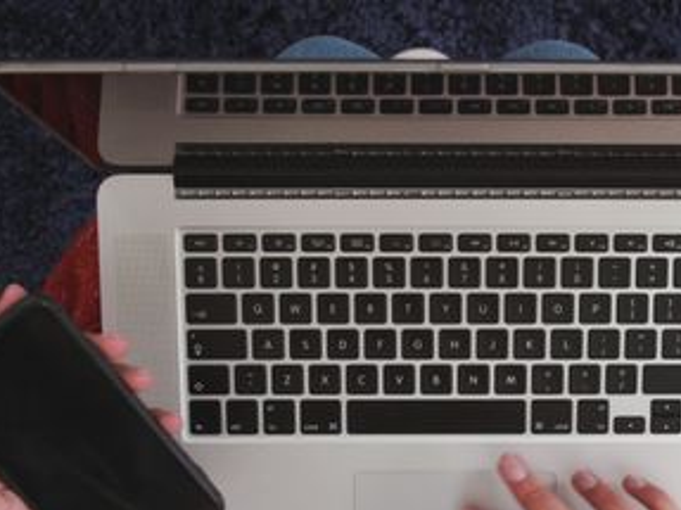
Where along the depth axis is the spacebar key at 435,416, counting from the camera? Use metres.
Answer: Close to 1.033 m.
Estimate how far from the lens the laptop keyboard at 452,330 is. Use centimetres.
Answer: 102.9 cm from the camera.
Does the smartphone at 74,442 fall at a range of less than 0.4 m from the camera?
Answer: nope
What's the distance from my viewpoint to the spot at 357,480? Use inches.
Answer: About 40.9 in.
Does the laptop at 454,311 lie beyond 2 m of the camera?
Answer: nope
